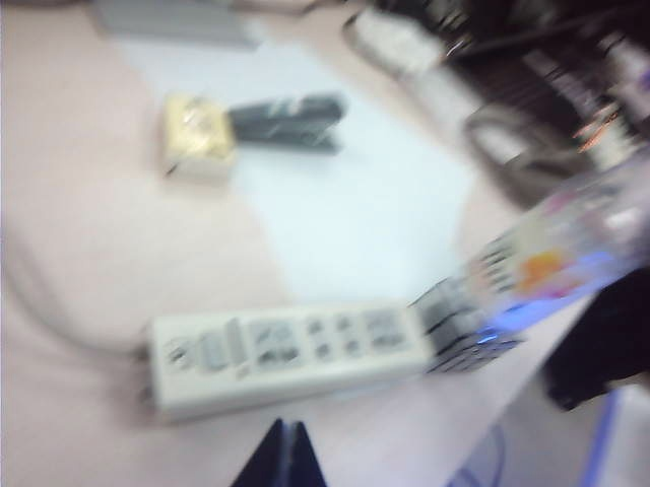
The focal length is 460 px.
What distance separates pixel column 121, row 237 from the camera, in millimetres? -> 331 millimetres
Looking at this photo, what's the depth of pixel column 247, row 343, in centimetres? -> 28.5 centimetres
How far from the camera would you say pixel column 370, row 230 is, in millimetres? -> 460 millimetres
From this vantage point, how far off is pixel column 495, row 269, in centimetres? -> 33.1 centimetres
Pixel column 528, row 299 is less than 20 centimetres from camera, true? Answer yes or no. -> no
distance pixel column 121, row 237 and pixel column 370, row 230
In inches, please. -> 9.0 inches
